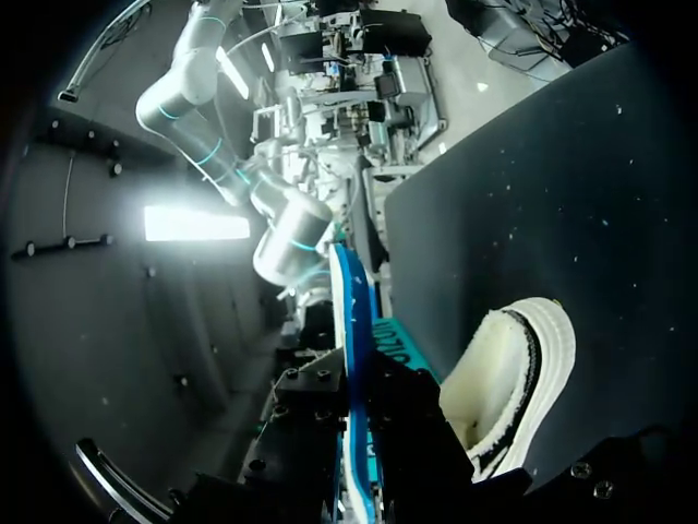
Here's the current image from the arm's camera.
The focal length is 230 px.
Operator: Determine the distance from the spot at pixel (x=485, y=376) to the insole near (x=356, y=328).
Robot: 13.7 centimeters
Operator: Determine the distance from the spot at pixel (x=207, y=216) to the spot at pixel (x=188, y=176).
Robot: 103.4 centimeters
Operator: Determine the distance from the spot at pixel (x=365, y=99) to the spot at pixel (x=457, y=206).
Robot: 202.0 centimeters
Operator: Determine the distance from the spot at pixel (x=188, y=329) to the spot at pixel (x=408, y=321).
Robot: 321.1 centimeters
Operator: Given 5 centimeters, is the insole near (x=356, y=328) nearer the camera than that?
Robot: no
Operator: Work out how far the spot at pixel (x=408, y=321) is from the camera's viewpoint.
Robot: 56.9 centimeters
